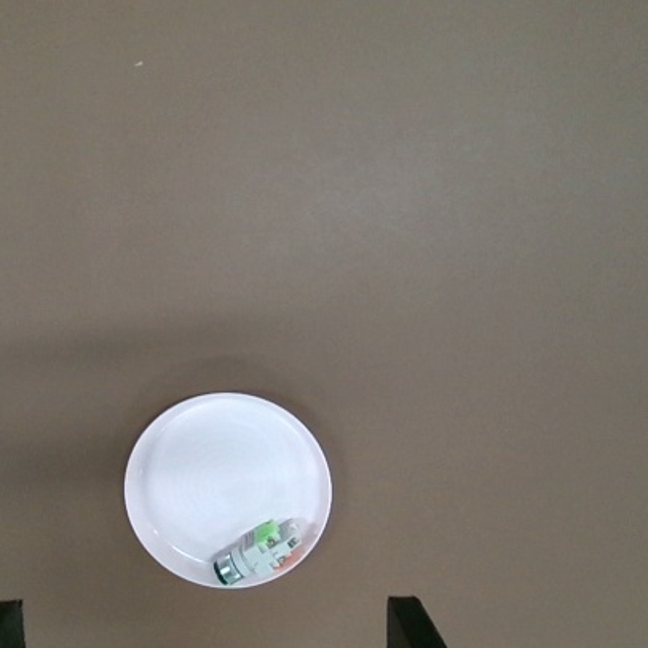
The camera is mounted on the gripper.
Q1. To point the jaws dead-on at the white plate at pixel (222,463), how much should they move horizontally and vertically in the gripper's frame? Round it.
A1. Move the gripper 1 cm to the left and 6 cm down.

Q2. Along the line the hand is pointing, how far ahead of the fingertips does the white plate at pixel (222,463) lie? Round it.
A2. It's 39 cm.

